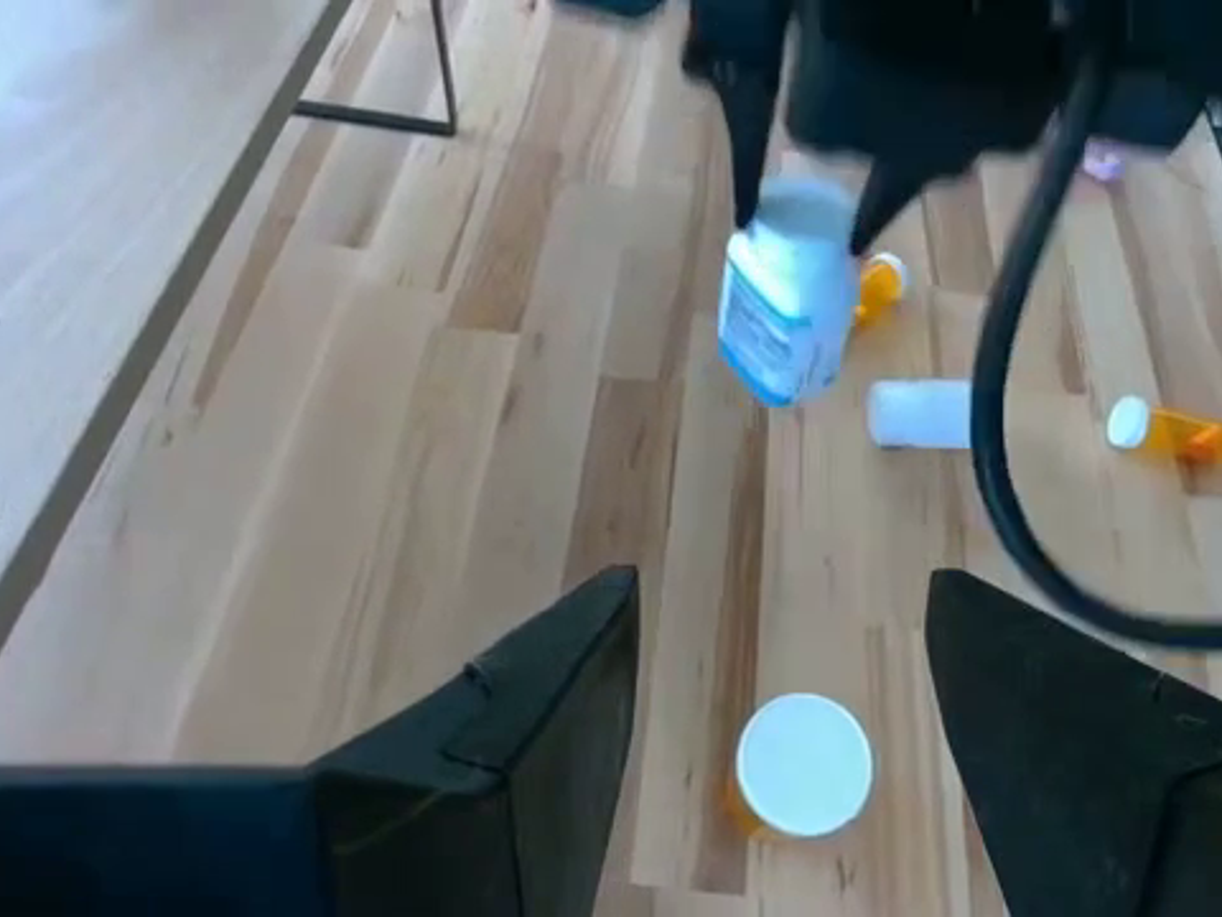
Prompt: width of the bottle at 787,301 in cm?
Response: Around 5.2 centimetres.

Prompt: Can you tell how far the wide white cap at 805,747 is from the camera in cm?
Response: Around 27.4 centimetres.

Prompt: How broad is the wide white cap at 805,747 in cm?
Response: Around 4.5 centimetres.

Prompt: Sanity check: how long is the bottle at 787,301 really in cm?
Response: Around 9.9 centimetres.

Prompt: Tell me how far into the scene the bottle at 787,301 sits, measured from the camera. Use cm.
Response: Around 31.1 centimetres.

